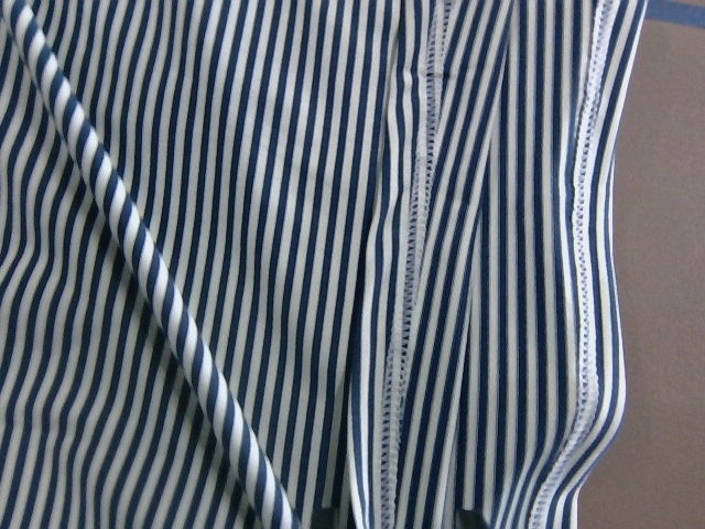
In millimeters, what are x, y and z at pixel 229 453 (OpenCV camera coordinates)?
(-40, 62, 166)

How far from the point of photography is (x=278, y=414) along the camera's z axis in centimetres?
17.2

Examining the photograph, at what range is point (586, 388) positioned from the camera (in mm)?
167

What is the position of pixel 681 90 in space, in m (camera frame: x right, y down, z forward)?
(0.133, -0.070, 0.206)

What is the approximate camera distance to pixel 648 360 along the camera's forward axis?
19.0 centimetres

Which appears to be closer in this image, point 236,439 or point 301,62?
point 236,439

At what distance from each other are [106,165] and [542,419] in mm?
171

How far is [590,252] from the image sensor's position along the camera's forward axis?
0.589ft

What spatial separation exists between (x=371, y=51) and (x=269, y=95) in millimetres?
41

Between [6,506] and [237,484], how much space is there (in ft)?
0.245

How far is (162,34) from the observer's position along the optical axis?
0.188 metres

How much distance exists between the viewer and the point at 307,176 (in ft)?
0.602

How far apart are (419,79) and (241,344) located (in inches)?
4.49

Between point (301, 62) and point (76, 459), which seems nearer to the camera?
point (76, 459)

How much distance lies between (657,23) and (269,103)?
6.39 inches

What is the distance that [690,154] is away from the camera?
0.203 m

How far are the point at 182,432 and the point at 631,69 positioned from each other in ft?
0.688

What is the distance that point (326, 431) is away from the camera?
0.561 ft

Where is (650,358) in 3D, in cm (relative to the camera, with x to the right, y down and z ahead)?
(11.1, 3.6, 19.0)

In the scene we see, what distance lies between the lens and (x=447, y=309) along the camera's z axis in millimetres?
172
